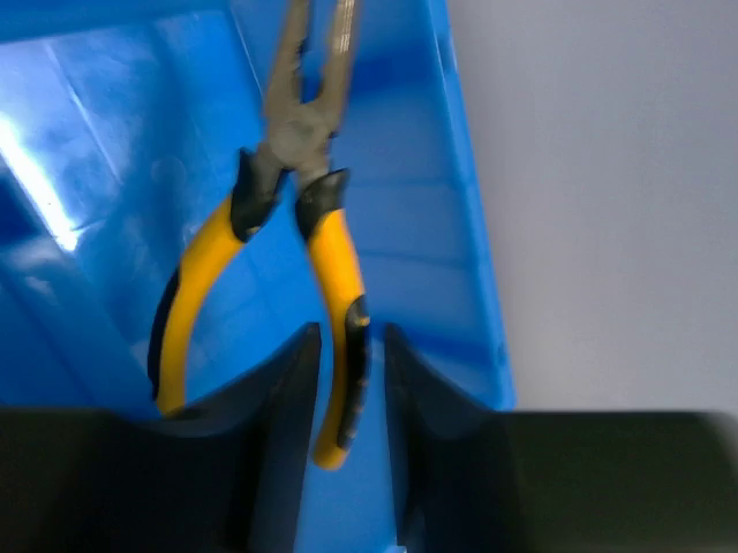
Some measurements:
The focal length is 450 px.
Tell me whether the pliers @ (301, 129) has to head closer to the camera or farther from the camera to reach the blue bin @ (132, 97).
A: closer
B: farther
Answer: B
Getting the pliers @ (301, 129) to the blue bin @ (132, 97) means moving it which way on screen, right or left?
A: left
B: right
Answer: A
